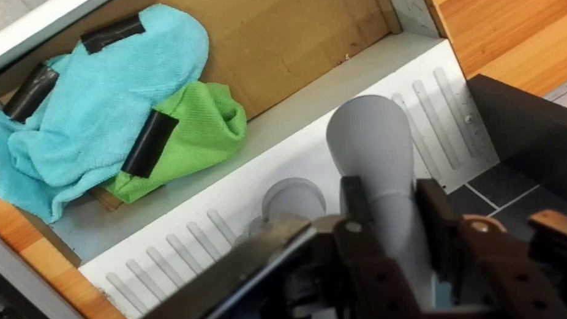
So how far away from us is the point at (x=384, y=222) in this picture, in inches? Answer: It's roughly 5.1 in from the lens.
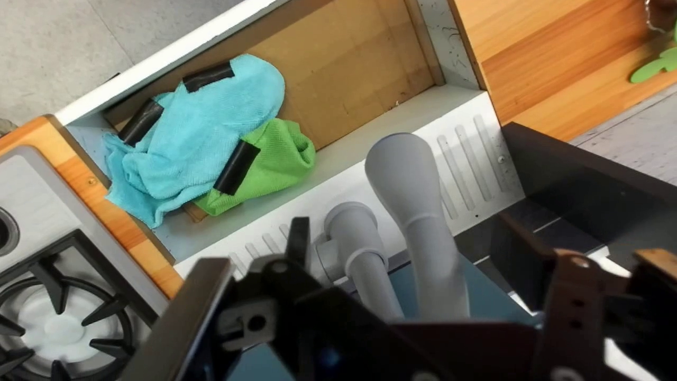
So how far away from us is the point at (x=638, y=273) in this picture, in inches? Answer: It's roughly 4.5 in from the lens.
